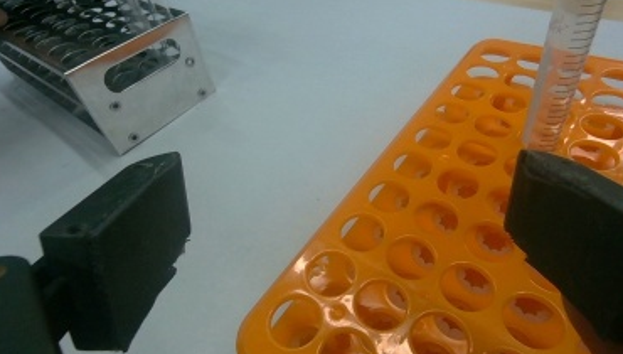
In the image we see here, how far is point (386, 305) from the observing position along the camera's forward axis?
5.23 inches

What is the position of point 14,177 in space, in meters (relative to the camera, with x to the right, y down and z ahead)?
(-0.236, 0.001, 0.295)

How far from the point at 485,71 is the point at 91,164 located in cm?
30.0

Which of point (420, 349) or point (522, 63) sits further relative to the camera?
point (522, 63)

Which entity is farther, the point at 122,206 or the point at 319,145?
the point at 319,145

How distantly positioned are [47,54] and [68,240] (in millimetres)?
270

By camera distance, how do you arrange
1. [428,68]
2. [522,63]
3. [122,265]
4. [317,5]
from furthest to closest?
[317,5] → [428,68] → [522,63] → [122,265]

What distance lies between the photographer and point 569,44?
0.453ft

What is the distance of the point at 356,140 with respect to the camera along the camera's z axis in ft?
0.87

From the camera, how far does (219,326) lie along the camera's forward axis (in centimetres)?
18.6

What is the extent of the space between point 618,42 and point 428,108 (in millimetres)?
227

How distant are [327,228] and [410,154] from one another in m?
0.06

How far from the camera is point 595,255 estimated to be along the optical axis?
0.223 ft

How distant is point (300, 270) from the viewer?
14.6 cm

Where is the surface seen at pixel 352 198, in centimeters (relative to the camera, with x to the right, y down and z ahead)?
(1.9, 1.0, 16.6)

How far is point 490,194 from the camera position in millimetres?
156

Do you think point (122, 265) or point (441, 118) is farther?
point (441, 118)

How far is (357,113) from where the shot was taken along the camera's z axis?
0.934ft

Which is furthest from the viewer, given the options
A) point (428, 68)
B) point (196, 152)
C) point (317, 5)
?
point (317, 5)

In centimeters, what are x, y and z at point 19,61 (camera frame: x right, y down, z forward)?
(-26.9, -10.6, 34.0)

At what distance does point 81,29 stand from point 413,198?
0.29 meters

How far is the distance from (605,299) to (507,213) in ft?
0.09

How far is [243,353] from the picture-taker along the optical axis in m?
0.13
